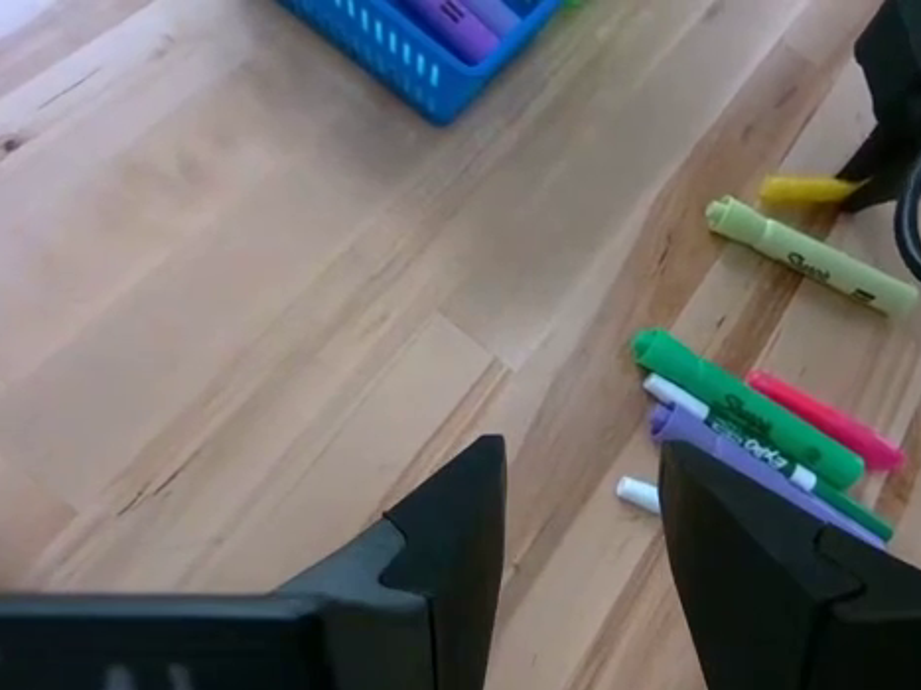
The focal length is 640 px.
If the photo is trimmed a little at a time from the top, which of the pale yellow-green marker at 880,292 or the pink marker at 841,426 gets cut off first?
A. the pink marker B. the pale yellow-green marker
B
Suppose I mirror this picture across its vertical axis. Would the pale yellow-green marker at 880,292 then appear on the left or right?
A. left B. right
A
